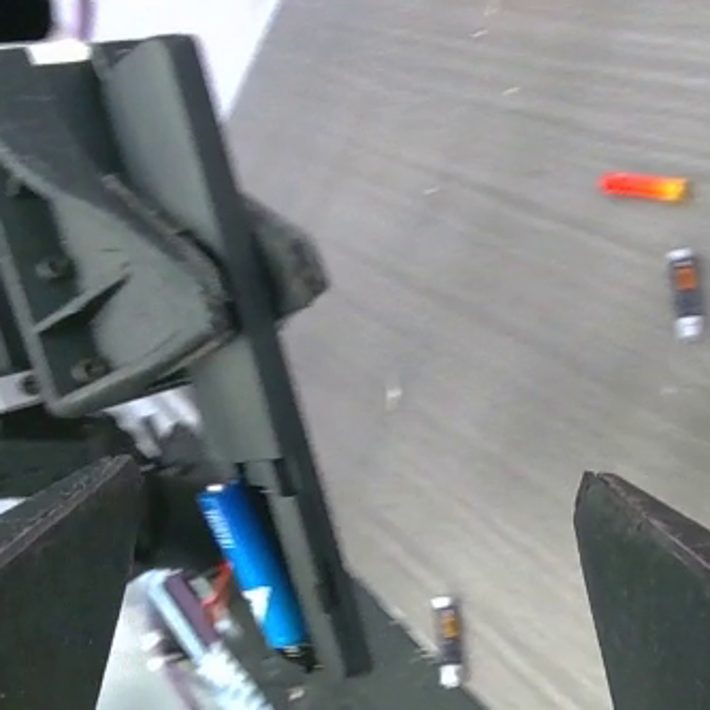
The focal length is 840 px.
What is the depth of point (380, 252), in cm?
52.3
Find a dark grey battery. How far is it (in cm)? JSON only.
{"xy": [687, 280], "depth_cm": 37.0}
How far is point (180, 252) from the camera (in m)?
0.173
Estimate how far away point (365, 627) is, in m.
0.462
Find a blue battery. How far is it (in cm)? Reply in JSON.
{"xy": [227, 504], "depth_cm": 19.4}
